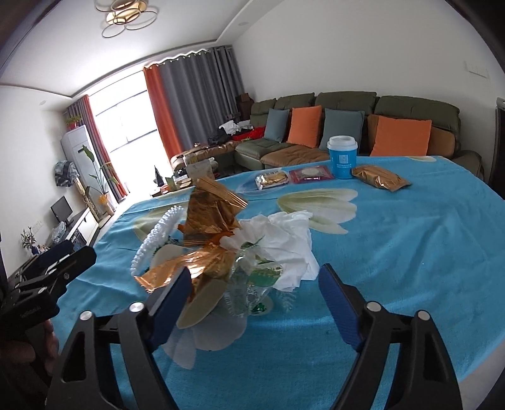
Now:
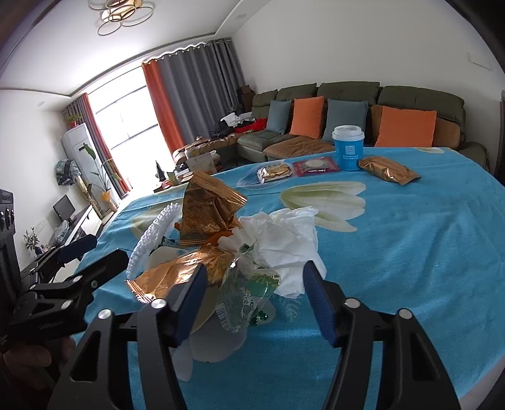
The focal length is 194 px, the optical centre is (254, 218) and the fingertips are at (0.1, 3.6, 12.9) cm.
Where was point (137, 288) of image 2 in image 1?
[146, 283]
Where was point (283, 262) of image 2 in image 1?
[280, 258]
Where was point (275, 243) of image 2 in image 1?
[273, 242]
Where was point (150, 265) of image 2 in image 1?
[156, 262]
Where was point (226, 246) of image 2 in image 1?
[227, 245]
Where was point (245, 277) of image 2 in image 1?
[245, 273]
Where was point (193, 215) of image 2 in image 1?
[197, 217]
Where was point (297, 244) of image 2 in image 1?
[292, 243]
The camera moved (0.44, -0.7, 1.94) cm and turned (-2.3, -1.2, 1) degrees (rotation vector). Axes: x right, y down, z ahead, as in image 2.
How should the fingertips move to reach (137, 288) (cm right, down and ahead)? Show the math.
Same point in image 1: (146, 283)
Lens distortion: too large to triangulate
Estimated depth ≈ 13.2 cm
Right of the camera ≈ -9.6 cm
Down from the camera ≈ 5.8 cm
Offset = (right, down, depth) − fingertips = (-9.6, 5.8, 13.2) − (0.1, 3.6, 12.9) = (-9.7, 2.2, 0.3) cm
Between the fingers? no
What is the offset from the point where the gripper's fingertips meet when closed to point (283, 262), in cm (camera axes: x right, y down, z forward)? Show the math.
Same point in image 1: (280, 258)
Lens distortion: small
Without the rotation = (280, 258) rotated by (2.3, 1.2, -1) degrees = (285, 250)
Disparity in y = 250 − 262 = -12 px
Pixels from centre = 250 − 218 = 32 px
Depth = (focal length × move down − pixels from centre × move ahead) / disparity = (194 × (-0.7) − 32 × 1.94) / (-12) = (-135.8 − 62.08) / (-12) = -197.88 / (-12) = 16.5 cm
Right of the camera = (x − centre x) × depth / focal length = (283 − 254) × 16.5 / 194 = 2.5 cm
Down from the camera = (y − centre y) × depth / focal length = (262 − 218) × 16.5 / 194 = 3.7 cm
Offset = (right, down, depth) − fingertips = (2.5, 3.7, 16.5) − (0.1, 3.6, 12.9) = (2.4, 0.1, 3.6) cm
Between the fingers? no
